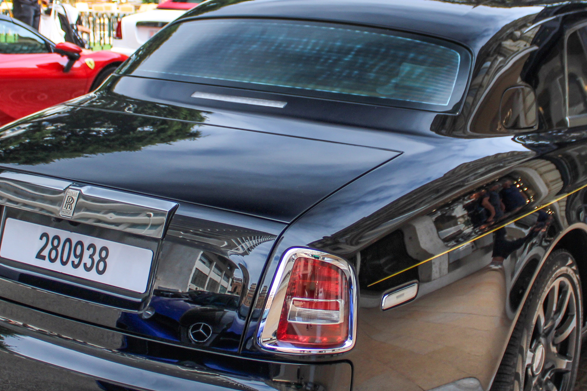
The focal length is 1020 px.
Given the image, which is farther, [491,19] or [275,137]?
[491,19]

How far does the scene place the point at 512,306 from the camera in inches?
122

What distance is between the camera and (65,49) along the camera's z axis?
8417 millimetres

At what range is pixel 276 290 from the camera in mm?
2495

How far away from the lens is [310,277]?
8.22 ft

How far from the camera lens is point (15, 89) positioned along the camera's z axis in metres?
8.49

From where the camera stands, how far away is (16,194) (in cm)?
287

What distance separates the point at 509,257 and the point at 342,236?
0.74 m

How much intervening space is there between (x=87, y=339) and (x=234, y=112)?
1031 millimetres

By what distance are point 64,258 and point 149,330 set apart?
0.34 m

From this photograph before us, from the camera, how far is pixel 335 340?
2.51 m

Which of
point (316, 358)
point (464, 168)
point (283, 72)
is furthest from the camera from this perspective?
point (283, 72)

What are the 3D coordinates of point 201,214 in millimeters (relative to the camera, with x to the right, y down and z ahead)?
(-235, 49, 2621)

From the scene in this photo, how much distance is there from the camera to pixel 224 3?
13.8 ft

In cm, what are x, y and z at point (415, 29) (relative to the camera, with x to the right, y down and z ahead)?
(44, -60, 367)

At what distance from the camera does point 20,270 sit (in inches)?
112

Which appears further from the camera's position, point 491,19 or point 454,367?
point 491,19

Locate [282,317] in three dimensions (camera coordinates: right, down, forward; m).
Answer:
(-0.03, 0.30, 2.50)

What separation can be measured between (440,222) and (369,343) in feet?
1.41

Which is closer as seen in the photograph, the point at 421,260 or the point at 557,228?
the point at 421,260

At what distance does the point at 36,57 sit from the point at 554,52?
19.5 ft

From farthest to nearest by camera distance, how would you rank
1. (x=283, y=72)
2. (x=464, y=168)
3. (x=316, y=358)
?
(x=283, y=72) → (x=464, y=168) → (x=316, y=358)

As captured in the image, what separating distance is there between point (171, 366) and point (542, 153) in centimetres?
154
